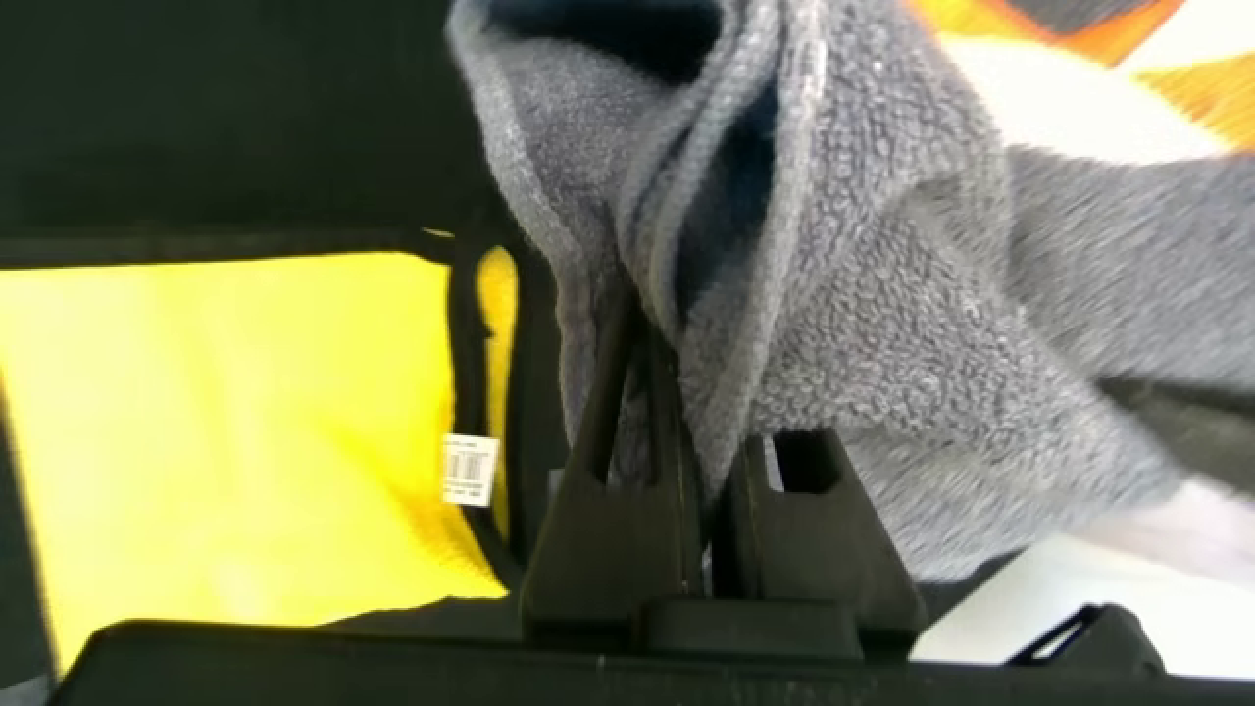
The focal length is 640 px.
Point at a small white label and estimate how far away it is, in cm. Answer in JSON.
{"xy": [467, 450], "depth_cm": 22.0}
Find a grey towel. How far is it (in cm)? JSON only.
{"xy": [899, 275], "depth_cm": 10.1}
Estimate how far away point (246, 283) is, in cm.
19.3
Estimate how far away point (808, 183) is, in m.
0.10
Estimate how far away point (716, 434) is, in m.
0.09
